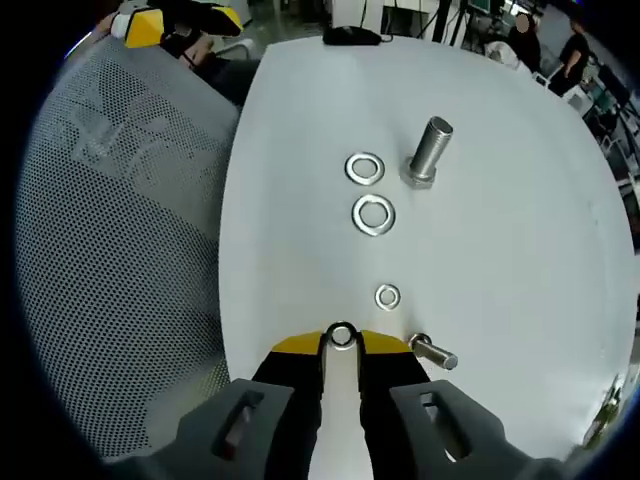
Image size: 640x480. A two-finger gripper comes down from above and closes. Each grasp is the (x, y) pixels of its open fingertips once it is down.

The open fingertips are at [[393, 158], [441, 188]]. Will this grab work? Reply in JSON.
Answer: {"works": false, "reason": "misses"}

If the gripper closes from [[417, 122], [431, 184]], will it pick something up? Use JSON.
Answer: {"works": true}

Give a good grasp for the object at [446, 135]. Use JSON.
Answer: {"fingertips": [[406, 139], [451, 165]]}

